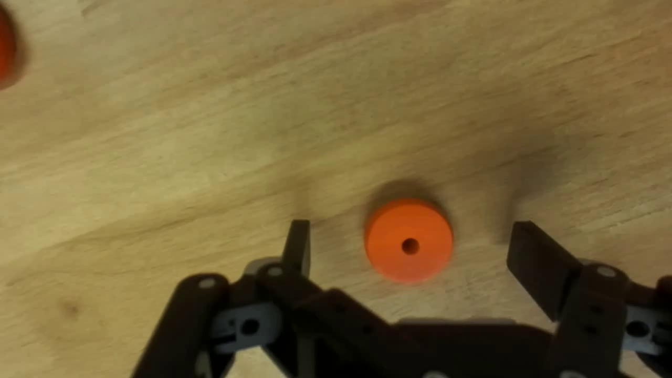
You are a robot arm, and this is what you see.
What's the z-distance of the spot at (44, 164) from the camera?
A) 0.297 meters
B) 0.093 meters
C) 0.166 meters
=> C
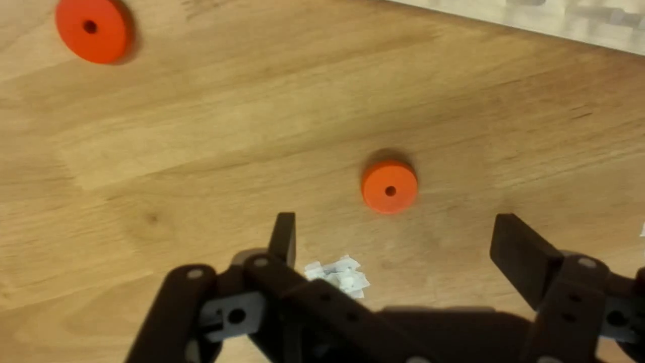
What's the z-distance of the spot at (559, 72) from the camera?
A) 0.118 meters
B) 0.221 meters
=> B
